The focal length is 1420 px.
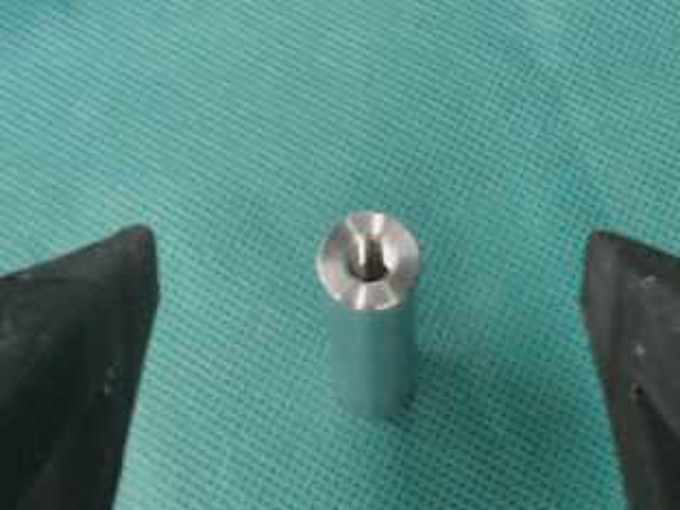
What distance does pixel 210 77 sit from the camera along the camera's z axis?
0.223m

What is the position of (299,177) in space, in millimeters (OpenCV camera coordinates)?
(-6, -12, 216)

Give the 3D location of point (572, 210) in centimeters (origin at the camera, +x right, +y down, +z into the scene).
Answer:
(3.5, -0.7, 21.3)

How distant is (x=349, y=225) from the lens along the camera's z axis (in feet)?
0.532

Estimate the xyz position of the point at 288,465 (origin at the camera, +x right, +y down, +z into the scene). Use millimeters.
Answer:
(-7, 29, 199)

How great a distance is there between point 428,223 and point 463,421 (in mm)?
31

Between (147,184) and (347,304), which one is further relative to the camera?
(147,184)

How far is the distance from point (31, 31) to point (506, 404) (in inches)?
3.78

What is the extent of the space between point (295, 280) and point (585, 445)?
0.159 ft

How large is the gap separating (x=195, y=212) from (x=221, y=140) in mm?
13

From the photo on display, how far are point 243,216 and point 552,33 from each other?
0.058 metres

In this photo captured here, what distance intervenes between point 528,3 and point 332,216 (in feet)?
0.160

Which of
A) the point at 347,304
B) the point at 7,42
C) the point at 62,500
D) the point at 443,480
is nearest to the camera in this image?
the point at 62,500

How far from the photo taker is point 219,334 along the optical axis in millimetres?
207

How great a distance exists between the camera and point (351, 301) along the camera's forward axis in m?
0.160

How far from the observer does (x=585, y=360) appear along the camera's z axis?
0.204 meters

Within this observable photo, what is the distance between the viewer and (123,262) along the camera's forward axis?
0.464 feet

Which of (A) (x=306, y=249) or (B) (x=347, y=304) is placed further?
(A) (x=306, y=249)

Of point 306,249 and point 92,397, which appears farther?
point 306,249

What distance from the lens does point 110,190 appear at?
21.6 cm

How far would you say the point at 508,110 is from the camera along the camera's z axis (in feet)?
0.720

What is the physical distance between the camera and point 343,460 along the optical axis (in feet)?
0.653

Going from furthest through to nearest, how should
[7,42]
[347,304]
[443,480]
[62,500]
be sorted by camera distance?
[7,42] → [443,480] → [347,304] → [62,500]
